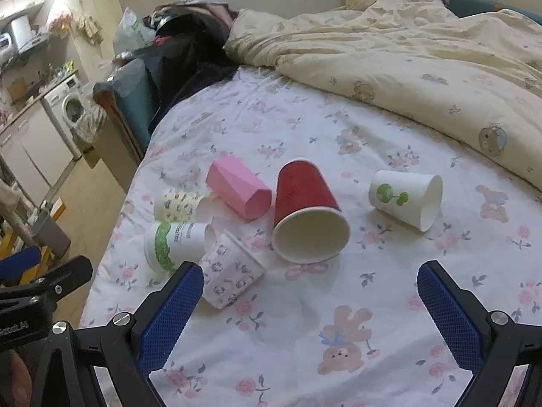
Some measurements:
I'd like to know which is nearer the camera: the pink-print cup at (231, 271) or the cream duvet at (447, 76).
The pink-print cup is nearer.

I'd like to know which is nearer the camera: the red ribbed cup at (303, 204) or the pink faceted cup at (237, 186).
The red ribbed cup is nearer.

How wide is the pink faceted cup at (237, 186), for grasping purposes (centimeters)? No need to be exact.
I'd put it at 6 cm.

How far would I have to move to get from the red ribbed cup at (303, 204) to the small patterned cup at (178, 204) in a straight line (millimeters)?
It's about 187 mm.

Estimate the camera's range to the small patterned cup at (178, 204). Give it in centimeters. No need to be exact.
That's 33 cm.

